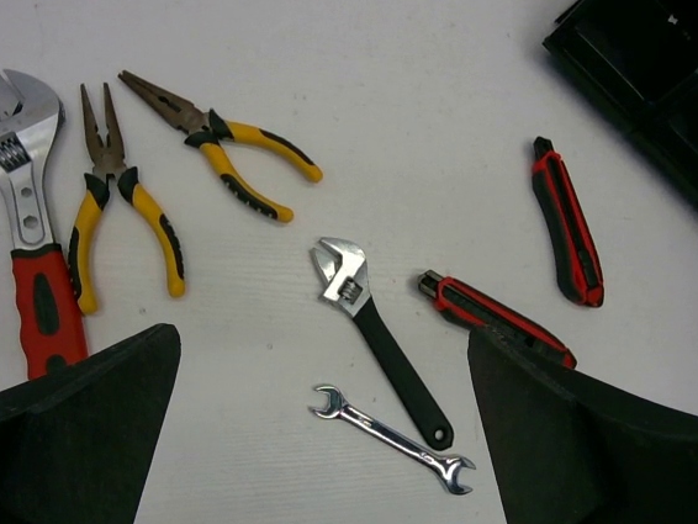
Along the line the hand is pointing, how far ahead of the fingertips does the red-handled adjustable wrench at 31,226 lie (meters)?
0.145 m.
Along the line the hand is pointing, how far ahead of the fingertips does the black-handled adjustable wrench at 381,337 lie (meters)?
0.119 m.
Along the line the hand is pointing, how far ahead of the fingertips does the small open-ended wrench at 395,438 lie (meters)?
0.058 m.
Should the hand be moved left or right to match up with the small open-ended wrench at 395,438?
Right.
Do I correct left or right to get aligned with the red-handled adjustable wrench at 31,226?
Left.
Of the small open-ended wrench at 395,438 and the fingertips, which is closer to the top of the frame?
The fingertips.
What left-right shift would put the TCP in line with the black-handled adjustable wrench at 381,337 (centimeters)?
3.7 cm to the right.
